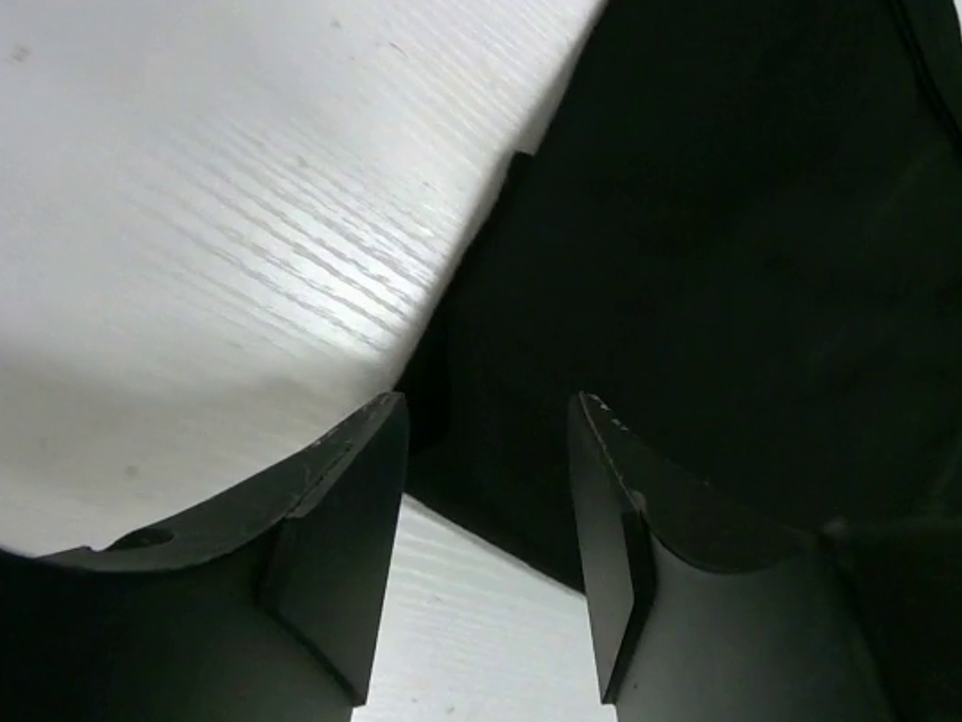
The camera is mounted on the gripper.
> Should the end effector go left or right so it's aligned with the black fabric at pixel (776, 237)?
right
> How far back from the lens is the black fabric at pixel (776, 237)?
27.0 centimeters
